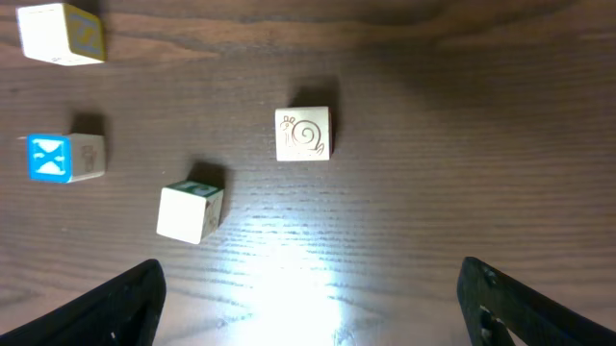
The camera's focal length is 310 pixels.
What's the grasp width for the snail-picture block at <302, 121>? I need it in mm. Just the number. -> 30
